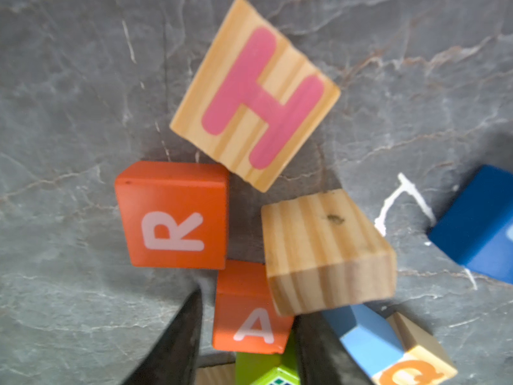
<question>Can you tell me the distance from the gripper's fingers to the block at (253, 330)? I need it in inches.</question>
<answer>0.6 inches away.</answer>
